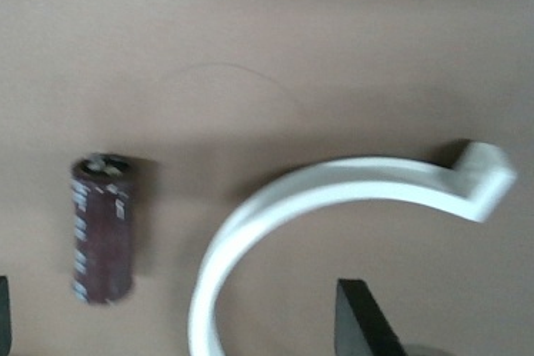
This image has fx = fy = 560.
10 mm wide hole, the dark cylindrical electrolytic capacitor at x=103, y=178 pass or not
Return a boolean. false
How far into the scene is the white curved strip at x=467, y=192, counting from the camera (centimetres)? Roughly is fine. 22 cm
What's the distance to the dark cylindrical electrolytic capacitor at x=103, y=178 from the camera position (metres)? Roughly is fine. 0.24 m
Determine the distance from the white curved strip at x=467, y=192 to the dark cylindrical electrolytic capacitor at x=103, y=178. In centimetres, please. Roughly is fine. 15 cm
